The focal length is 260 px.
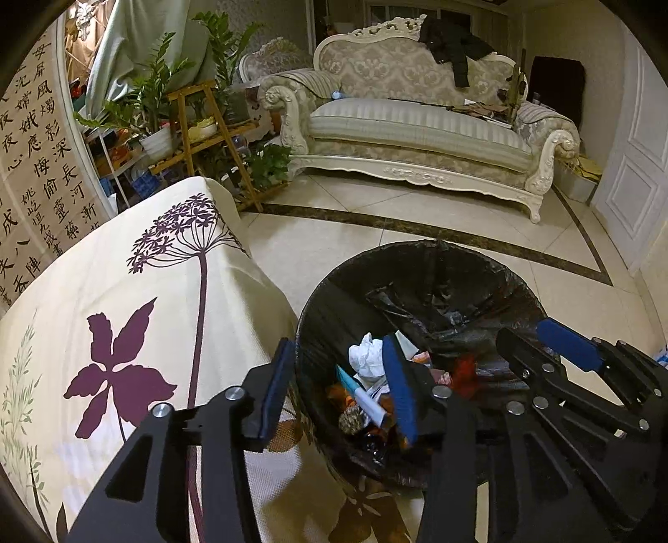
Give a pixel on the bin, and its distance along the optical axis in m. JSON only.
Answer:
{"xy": [518, 288], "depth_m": 0.251}

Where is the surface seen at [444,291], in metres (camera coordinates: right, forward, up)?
(0.148, 0.330, -0.015)

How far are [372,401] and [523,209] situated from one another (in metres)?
1.717

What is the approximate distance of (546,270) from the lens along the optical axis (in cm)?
97.9

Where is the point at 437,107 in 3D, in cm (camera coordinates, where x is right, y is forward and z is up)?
(59.6, 117.7, 102.7)

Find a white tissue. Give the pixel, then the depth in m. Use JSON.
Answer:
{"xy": [368, 359], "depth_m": 0.241}

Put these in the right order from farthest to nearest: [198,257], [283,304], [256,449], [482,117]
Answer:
[482,117]
[283,304]
[198,257]
[256,449]

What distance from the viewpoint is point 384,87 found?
142.9cm

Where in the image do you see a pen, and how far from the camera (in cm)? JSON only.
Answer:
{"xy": [361, 397], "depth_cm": 21.9}

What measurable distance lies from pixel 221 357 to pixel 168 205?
23.7 cm

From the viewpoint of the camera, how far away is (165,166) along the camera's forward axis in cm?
83.9

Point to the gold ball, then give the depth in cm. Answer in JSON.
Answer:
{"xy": [351, 421], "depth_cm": 21.0}

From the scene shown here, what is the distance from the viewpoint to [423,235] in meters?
1.166

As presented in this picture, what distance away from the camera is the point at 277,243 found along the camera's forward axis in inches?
45.79

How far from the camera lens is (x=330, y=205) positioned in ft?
4.414

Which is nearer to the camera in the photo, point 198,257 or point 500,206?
point 198,257

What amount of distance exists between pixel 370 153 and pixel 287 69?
2.305 meters

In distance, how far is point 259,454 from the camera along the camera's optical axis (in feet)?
0.320

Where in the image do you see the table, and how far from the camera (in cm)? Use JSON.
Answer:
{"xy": [125, 293], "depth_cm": 17.0}

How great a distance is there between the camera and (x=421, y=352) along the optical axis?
28.7cm

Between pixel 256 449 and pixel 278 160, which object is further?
pixel 278 160

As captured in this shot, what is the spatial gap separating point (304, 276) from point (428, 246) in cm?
76.1
